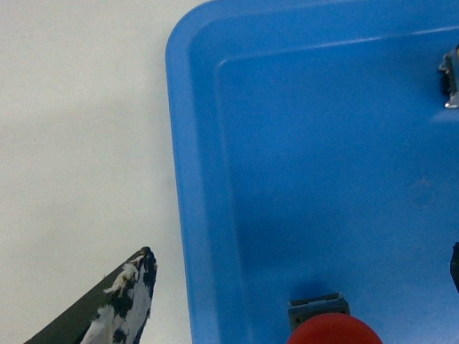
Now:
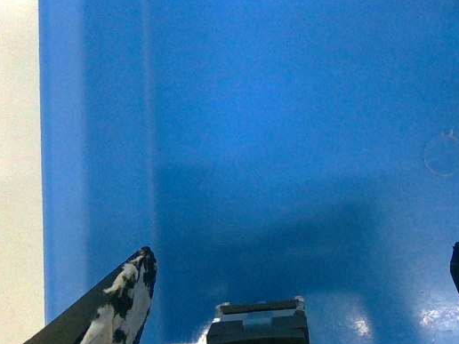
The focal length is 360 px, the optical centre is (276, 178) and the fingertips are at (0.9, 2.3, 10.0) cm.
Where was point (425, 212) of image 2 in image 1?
[413, 232]
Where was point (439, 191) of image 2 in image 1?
[421, 217]
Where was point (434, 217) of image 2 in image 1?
[420, 235]
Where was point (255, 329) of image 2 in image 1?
[317, 306]
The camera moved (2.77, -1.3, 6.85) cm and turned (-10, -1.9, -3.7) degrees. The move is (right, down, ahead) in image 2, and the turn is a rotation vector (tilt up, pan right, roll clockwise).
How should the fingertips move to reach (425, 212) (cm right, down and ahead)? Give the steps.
Match in image 1: (413, 232)
Lens distortion: small
Without the rotation = (413, 232) rotated by (10, 1.9, 3.7) degrees = (423, 178)
Shift in y = 178 - 212 = -34 px
Pixels from centre = 178 - 178 = 0 px
Depth = (focal length × move down - pixels from centre × move ahead) / shift = (360 × (-1.3) - 0 × 6.85) / (-34) = (-468 - 0) / (-34) = -468 / (-34) = 13.8 cm
Right of the camera = (x - centre x) × depth / focal length = (425 - 276) × 13.8 / 360 = 5.7 cm
Down from the camera = (y - centre y) × depth / focal length = (212 - 178) × 13.8 / 360 = 1.3 cm
Offset = (right, down, depth) - fingertips = (5.7, 1.3, 13.8) - (0.9, 2.3, 10.0) = (4.8, -1.0, 3.8) cm
Between the fingers? no
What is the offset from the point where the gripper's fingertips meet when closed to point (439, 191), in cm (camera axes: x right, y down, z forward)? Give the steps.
Match in image 1: (421, 217)
Lens distortion: small
Without the rotation = (421, 217) rotated by (10, 1.9, 3.7) degrees = (433, 164)
Shift in y = 164 - 191 = -27 px
Pixels from centre = 164 - 178 = -14 px
Depth = (focal length × move down - pixels from centre × move ahead) / shift = (360 × (-1.3) - (-14) × 6.85) / (-27) = (-468 - (-95.9)) / (-27) = -372.1 / (-27) = 13.8 cm
Right of the camera = (x - centre x) × depth / focal length = (439 - 276) × 13.8 / 360 = 6.2 cm
Down from the camera = (y - centre y) × depth / focal length = (191 - 178) × 13.8 / 360 = 0.5 cm
Offset = (right, down, depth) - fingertips = (6.2, 0.5, 13.8) - (0.9, 2.3, 10.0) = (5.3, -1.8, 3.8) cm
Between the fingers? no
